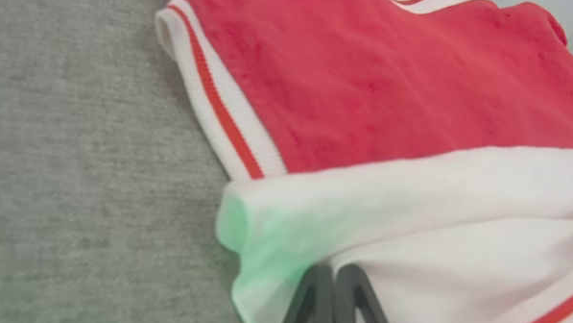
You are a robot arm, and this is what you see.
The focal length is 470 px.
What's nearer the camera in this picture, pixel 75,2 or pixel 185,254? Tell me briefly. I'd say pixel 185,254.
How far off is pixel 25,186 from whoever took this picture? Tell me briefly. Maybe 3.9 inches.
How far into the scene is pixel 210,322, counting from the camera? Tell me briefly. Maybe 3.7 inches.
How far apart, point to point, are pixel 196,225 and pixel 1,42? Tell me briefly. Looks like 2.6 inches.
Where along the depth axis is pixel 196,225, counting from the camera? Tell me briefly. Pixel 196,225 sits about 4.2 inches away.
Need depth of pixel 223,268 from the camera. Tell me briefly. Approximately 4.0 inches.
